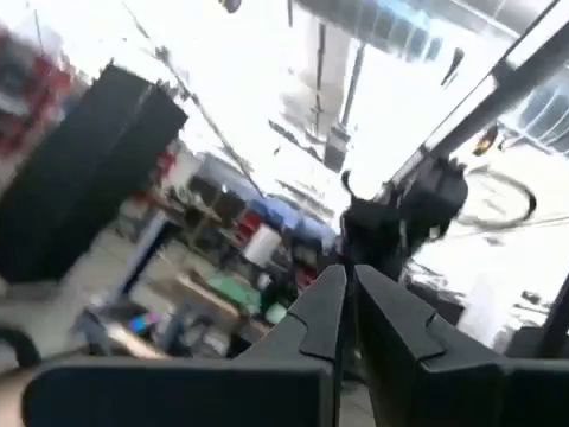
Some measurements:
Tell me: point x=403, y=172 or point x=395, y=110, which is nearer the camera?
Point x=403, y=172.

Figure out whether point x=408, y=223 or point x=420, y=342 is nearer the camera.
Point x=420, y=342.

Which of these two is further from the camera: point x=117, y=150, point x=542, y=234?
Point x=542, y=234.

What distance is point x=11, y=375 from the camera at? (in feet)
About 1.8 feet.

